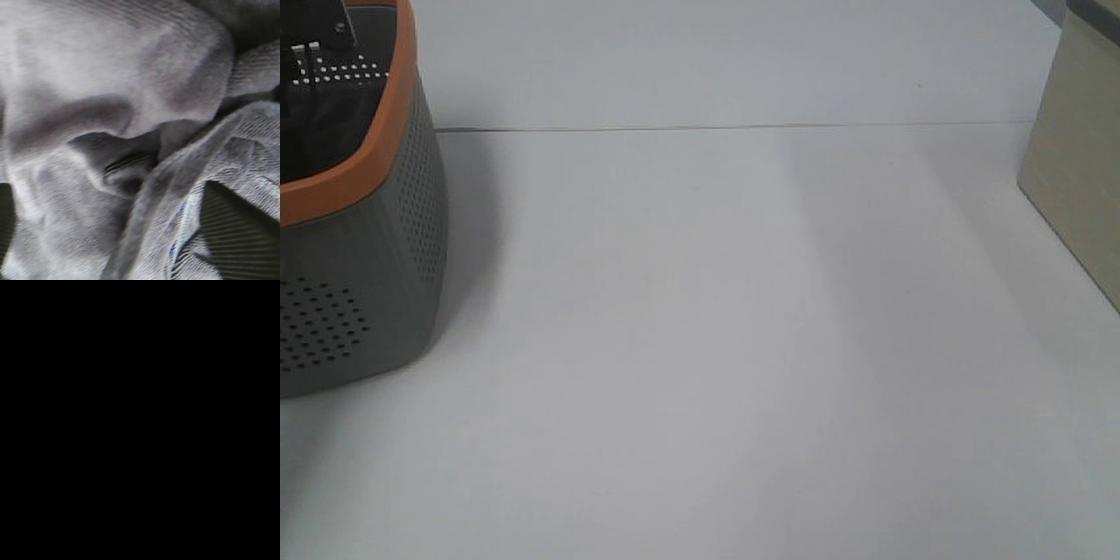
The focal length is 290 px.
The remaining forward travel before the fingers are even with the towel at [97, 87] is 0.024 m.
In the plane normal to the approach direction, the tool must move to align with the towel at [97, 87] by 0.004 m to the left and 0.044 m up.
